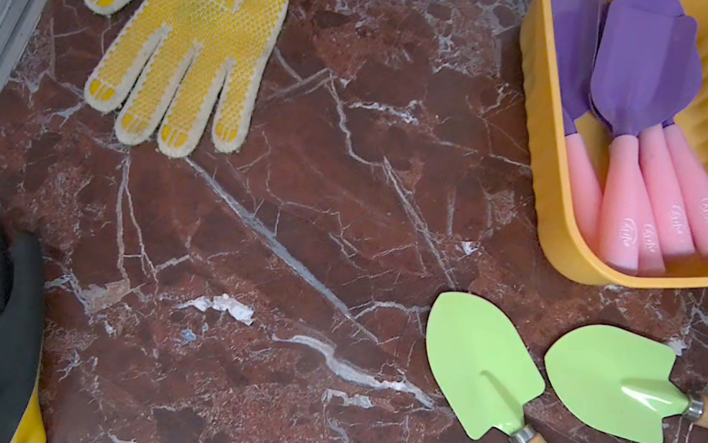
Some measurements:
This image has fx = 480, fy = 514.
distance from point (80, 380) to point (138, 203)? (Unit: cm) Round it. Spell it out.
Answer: thirteen centimetres
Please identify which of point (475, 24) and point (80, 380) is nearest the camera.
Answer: point (80, 380)
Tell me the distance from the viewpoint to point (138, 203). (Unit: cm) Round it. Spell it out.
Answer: thirty-six centimetres
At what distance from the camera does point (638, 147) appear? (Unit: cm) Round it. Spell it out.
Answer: thirty-nine centimetres
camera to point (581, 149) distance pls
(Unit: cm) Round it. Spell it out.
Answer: thirty-nine centimetres
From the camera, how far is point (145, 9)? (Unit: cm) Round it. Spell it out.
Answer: thirty-nine centimetres
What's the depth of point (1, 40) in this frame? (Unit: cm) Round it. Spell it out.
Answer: forty centimetres
